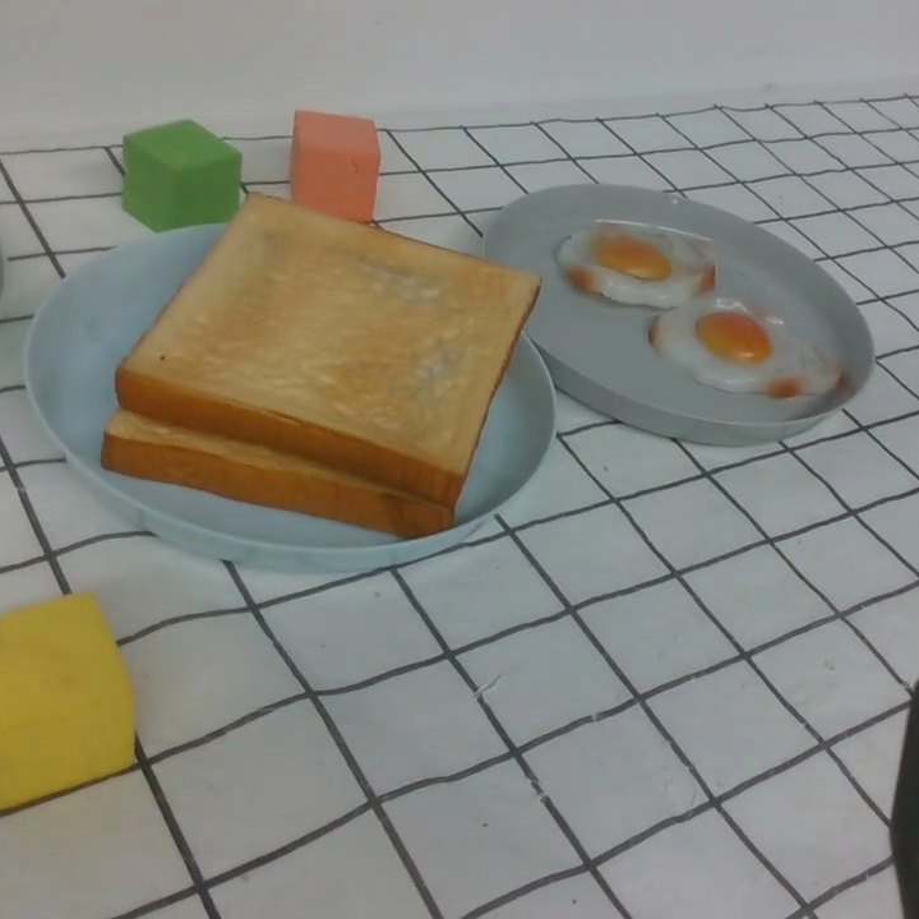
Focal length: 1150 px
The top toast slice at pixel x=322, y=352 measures 11.5 cm across.
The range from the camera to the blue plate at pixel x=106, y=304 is 43.5 cm.
